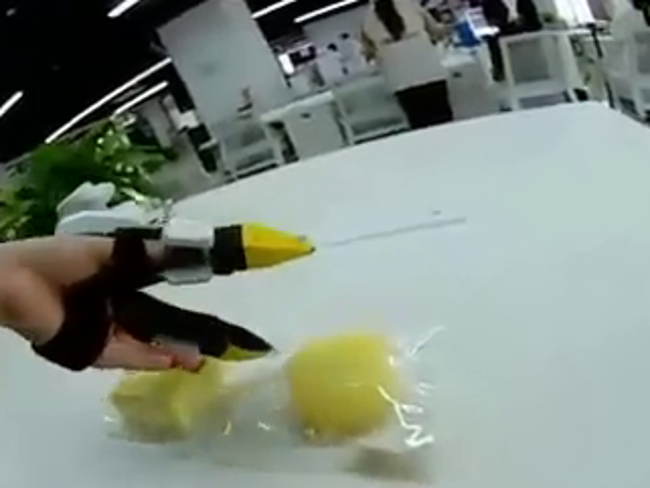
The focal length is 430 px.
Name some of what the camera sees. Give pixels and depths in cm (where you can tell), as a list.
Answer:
- white table [606,258]
- round block [343,387]: 26.3 cm
- square block [165,401]: 30.3 cm
- green plant [59,167]: 69.6 cm

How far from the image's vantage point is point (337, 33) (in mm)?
5484

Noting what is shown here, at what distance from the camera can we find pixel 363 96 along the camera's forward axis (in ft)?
10.294

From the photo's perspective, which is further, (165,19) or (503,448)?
(165,19)

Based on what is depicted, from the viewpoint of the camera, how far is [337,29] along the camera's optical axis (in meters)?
5.464

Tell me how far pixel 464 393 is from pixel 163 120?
5689mm

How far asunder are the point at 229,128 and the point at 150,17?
2.336 meters

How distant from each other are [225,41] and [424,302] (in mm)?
5314

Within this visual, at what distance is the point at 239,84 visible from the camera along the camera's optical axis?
16.620ft

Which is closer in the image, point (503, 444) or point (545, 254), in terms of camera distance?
point (503, 444)

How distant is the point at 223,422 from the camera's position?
31.6cm

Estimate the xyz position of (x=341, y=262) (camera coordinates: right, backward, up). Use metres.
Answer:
(0.020, -0.523, -0.022)

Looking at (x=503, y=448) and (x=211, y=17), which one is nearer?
(x=503, y=448)

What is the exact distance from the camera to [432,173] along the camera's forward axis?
731mm

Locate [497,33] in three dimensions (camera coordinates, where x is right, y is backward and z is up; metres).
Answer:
(1.222, -2.443, 1.420)

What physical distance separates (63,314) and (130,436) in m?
0.168

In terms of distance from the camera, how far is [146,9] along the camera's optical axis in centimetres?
433.6

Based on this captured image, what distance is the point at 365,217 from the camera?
2.085 feet
